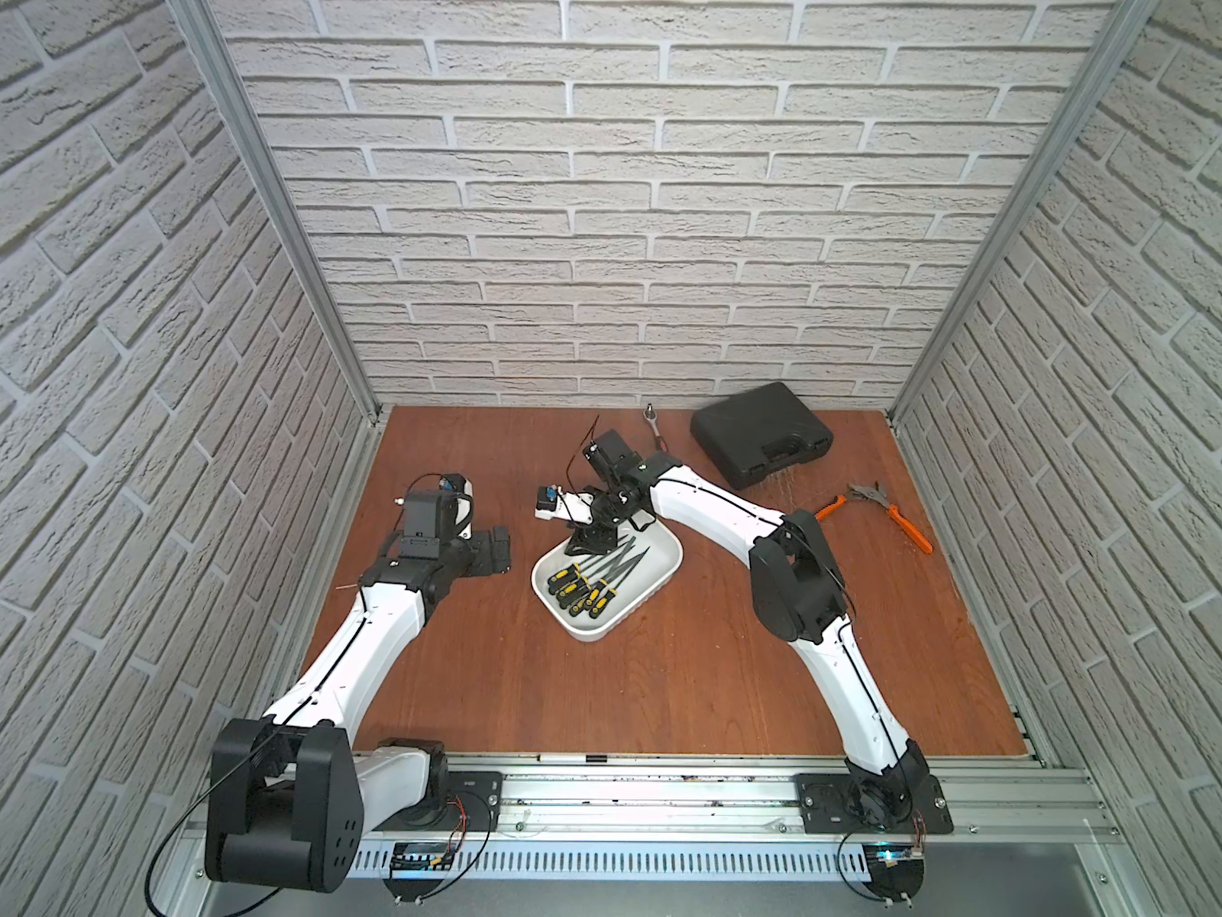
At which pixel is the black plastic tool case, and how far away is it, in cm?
(750, 437), 113.9 cm
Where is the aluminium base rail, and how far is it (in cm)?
(653, 824), 75.2 cm
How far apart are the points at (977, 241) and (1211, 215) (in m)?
0.369
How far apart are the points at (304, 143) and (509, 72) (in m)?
0.339
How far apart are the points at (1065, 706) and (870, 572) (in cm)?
31.6
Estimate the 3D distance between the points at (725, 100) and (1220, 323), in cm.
65.1
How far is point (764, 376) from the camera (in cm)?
120.8
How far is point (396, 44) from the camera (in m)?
0.745
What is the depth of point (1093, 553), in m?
0.768
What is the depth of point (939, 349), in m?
1.097
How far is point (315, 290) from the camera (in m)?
1.007
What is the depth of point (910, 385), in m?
1.188
